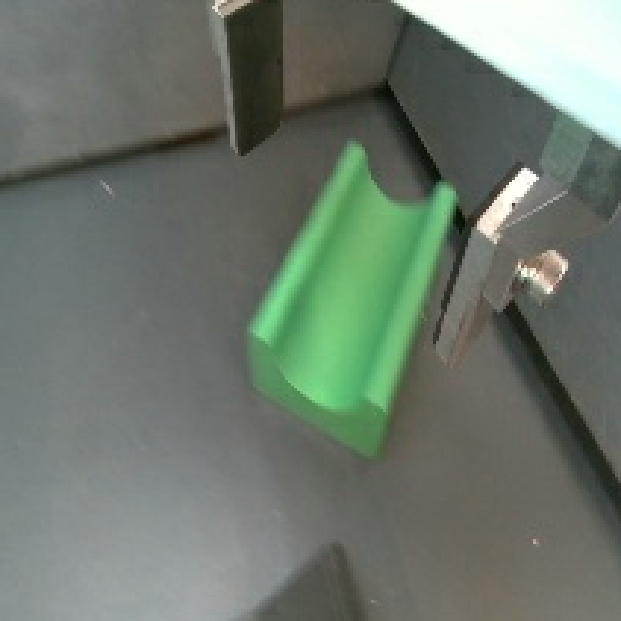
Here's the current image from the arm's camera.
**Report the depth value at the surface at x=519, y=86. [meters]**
Roughly 0.242 metres.

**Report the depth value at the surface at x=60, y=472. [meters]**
Roughly 0.189 metres.

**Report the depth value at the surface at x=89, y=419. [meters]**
Roughly 0.200 metres.

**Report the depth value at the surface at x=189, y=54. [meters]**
Roughly 0.271 metres.

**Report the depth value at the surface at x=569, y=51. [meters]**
Roughly 0.064 metres.

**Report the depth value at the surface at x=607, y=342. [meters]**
Roughly 0.194 metres.

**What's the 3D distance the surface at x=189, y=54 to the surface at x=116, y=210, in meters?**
Roughly 0.081 metres.

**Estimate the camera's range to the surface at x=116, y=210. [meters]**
Roughly 0.257 metres.

